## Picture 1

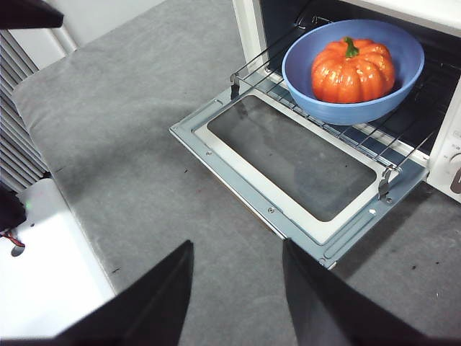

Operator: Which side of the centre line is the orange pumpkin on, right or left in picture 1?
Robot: right
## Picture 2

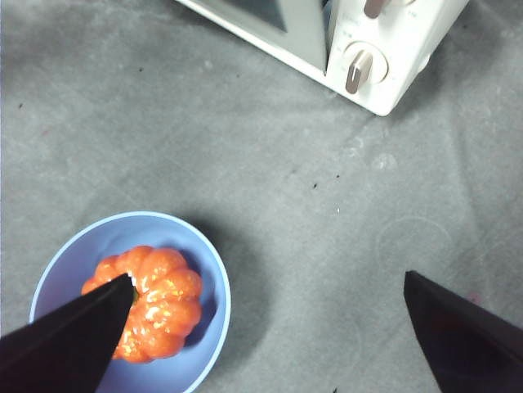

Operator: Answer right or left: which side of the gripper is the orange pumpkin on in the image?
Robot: left
